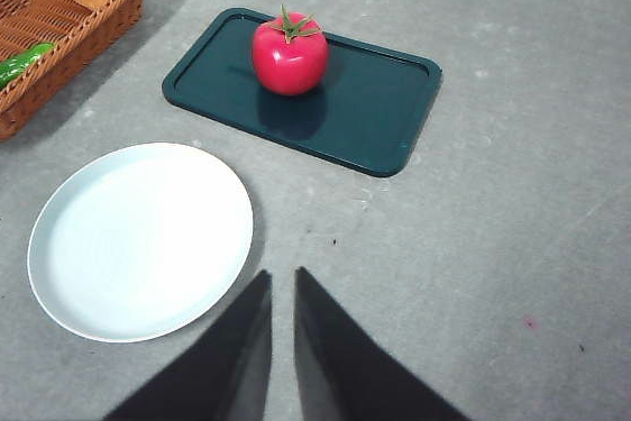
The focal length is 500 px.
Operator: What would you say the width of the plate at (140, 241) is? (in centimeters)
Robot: 18.4 cm
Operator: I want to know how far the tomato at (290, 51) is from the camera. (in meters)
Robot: 0.471 m
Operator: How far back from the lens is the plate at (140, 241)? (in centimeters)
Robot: 43.1 cm
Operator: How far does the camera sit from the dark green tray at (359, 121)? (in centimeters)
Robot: 49.8 cm
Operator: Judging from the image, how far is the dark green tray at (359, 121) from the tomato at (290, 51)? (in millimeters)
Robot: 98 mm
